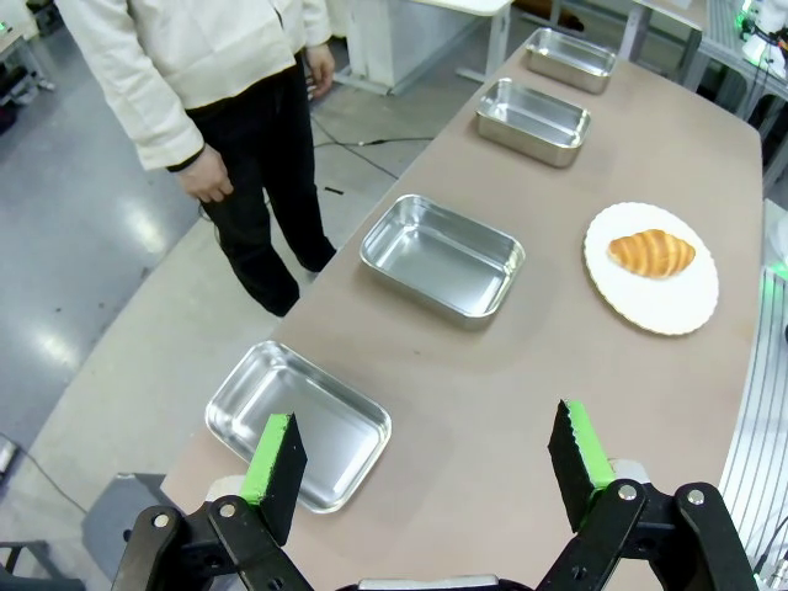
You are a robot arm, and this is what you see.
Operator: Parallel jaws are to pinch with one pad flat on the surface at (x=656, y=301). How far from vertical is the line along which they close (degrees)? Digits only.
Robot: 6
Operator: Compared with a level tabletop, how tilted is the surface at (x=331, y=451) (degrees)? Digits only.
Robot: 1
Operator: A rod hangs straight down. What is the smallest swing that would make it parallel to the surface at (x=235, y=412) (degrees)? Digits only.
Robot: 29
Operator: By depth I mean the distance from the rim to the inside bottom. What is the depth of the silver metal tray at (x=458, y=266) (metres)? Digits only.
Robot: 0.049
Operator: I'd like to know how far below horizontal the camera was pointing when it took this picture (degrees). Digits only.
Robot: 60
